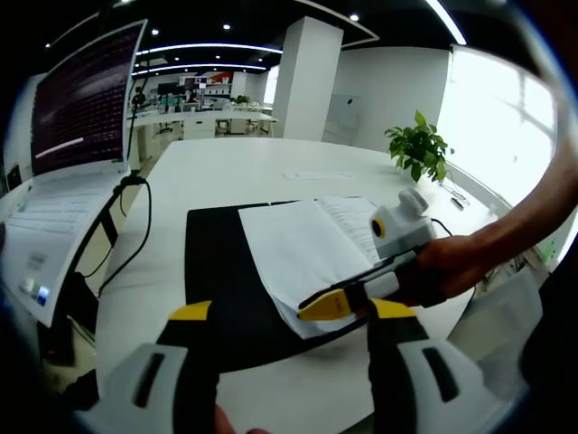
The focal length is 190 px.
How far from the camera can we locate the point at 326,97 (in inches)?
102.82

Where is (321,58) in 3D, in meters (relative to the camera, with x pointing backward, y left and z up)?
(-2.146, -0.477, 2.437)

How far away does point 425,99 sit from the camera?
69.03 inches

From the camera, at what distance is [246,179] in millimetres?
533

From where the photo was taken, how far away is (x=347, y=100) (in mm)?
2899

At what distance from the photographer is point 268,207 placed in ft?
1.382

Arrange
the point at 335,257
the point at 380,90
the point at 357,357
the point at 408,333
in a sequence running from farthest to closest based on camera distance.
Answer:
the point at 380,90
the point at 335,257
the point at 357,357
the point at 408,333

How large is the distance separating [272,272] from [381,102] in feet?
10.484

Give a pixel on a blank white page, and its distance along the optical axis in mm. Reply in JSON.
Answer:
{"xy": [290, 244], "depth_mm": 331}

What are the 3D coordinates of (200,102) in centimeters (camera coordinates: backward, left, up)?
(-324.2, 197.0, 247.5)

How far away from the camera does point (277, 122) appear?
2833 millimetres

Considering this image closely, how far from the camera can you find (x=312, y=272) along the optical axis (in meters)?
0.284

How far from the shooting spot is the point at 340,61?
283.7cm

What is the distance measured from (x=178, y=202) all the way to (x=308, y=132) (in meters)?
2.902

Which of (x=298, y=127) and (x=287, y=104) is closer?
(x=287, y=104)

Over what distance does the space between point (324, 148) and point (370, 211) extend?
69.0 cm

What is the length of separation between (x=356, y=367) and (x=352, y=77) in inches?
154.55

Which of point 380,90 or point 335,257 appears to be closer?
point 335,257
